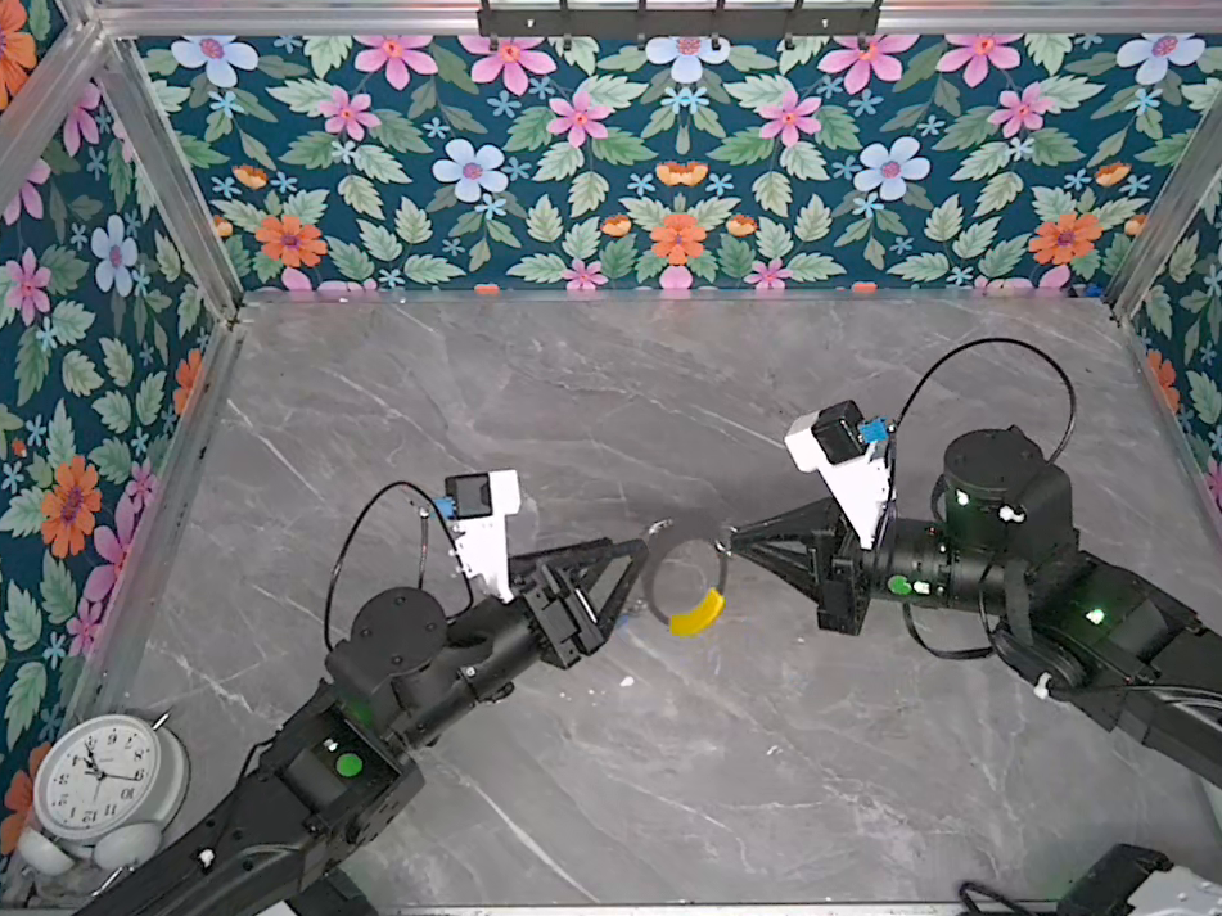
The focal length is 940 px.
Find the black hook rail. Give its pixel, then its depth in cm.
(566, 19), 94.0 cm
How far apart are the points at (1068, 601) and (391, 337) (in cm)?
87.6
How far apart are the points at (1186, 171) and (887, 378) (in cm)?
41.4
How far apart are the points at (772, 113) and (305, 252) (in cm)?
61.5
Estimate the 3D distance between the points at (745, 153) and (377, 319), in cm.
51.0
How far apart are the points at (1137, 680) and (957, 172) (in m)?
0.752
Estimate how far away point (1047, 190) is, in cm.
114.9
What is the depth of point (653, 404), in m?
1.121
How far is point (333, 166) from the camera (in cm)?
111.3
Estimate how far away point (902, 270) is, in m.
1.235
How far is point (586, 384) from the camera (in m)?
1.140
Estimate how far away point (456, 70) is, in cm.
101.6
